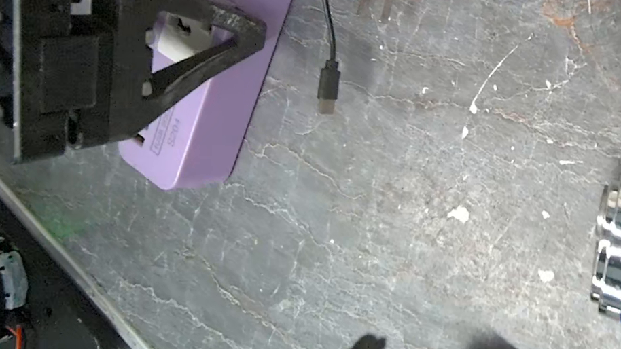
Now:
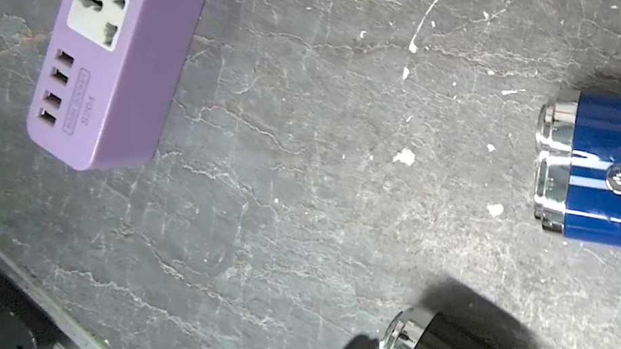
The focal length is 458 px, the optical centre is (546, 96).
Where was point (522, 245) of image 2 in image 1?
[570, 313]
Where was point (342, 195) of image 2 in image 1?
[396, 244]
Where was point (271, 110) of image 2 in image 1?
[332, 154]
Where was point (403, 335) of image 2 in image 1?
out of view
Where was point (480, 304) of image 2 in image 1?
out of view
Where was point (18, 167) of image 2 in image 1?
[90, 181]
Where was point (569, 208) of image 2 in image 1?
out of view
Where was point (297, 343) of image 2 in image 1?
out of view
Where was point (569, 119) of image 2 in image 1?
out of view
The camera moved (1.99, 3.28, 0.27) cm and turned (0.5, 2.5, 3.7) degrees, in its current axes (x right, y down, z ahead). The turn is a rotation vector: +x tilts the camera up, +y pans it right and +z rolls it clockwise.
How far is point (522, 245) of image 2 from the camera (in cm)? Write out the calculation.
Match in image 1: (570, 313)
Lens distortion: small, but non-square pixels can throw off triangulation
Depth ≈ 21.6 cm
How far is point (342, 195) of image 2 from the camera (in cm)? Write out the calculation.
Match in image 1: (396, 244)
Lens distortion: small, but non-square pixels can throw off triangulation
Depth ≈ 23.5 cm
